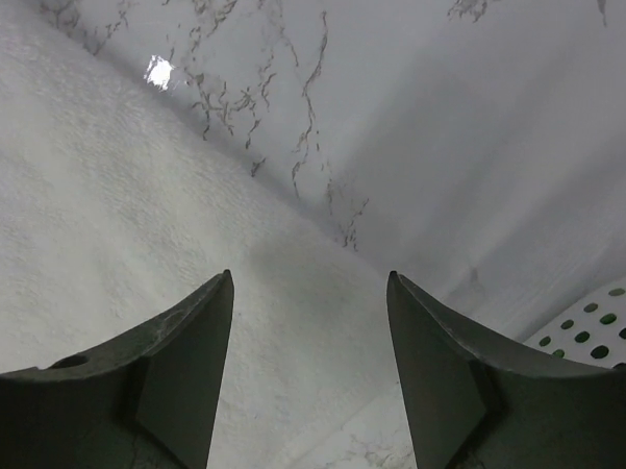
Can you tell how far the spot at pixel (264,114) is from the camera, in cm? 15.9 centimetres
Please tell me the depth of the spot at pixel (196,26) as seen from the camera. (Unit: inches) 5.9 inches
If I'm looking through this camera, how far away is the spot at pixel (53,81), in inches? 6.2 inches
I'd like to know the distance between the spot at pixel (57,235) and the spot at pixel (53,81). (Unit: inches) 2.5 inches
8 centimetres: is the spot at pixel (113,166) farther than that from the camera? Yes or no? yes
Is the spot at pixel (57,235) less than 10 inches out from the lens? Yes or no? yes
